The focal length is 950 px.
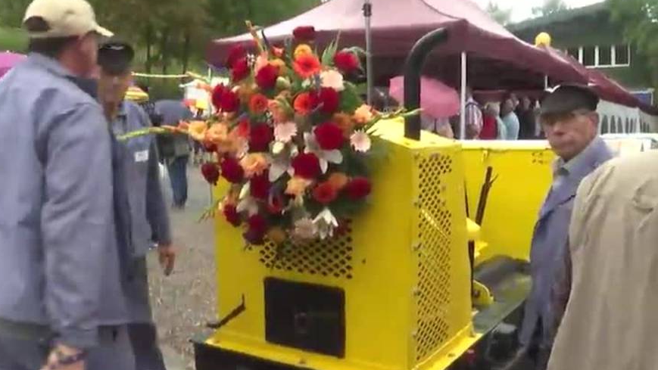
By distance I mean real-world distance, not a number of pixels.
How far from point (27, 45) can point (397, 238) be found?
1.36 m

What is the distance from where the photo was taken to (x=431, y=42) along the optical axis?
3449 mm

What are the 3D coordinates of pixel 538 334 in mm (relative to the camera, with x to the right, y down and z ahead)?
(830, 590, 3782)

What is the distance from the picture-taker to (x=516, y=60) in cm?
980

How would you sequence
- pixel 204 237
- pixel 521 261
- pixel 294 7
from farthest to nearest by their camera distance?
1. pixel 294 7
2. pixel 204 237
3. pixel 521 261

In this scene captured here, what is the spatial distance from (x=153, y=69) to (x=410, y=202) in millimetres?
24920

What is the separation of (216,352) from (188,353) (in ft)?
7.86

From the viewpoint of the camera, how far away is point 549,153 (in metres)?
5.01

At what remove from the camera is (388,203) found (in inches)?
126

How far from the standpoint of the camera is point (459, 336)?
3.68m

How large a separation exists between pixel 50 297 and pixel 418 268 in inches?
48.8

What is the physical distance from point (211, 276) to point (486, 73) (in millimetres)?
5811

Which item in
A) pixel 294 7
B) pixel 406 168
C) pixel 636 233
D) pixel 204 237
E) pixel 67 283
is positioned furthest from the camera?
pixel 294 7

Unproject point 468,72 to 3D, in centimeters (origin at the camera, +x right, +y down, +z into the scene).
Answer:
(174, -141, 1195)

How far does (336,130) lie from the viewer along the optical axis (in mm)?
3124

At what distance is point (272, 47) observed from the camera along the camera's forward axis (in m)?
3.43

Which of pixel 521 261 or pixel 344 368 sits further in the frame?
pixel 521 261

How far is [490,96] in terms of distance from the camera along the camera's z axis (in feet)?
47.7

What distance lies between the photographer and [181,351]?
608 cm

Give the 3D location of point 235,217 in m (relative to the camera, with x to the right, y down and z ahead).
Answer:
(-0.32, 0.11, 3.32)

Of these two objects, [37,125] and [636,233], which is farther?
[37,125]

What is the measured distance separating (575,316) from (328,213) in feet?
3.74
